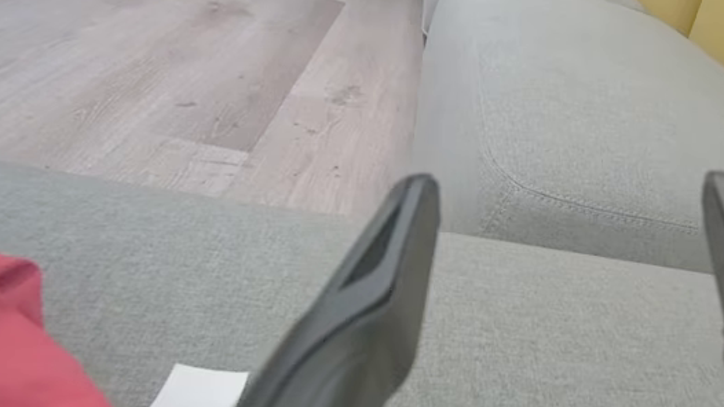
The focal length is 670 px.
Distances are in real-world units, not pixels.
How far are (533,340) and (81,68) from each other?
128.9 cm

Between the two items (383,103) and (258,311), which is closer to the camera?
(258,311)

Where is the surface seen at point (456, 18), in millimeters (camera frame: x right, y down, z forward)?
(155, -316, 1138)

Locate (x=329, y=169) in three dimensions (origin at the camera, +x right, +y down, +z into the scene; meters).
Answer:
(-0.051, -0.059, 1.238)

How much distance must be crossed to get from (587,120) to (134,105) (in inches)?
35.75

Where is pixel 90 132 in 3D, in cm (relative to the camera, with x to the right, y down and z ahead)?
(-41.1, -11.5, 120.6)

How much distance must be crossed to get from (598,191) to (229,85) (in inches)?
41.53

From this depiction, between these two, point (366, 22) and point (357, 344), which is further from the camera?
point (366, 22)

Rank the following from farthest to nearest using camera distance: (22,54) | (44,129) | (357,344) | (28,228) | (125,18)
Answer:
(125,18)
(22,54)
(44,129)
(28,228)
(357,344)

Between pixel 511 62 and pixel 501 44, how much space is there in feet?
0.26

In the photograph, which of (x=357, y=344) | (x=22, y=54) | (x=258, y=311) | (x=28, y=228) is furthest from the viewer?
(x=22, y=54)

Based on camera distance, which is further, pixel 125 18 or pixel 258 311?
pixel 125 18

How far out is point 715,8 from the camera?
1367 mm

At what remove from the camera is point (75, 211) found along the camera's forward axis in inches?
14.37

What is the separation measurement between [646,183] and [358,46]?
1416mm

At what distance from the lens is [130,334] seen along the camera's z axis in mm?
285

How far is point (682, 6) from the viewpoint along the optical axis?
1516 mm

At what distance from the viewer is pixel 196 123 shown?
4.297ft

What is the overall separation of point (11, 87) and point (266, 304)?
114.6 centimetres

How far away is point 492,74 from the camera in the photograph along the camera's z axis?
788 mm

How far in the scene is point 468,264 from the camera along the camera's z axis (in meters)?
0.36

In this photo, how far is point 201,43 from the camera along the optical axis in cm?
166.8

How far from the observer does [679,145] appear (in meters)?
0.64
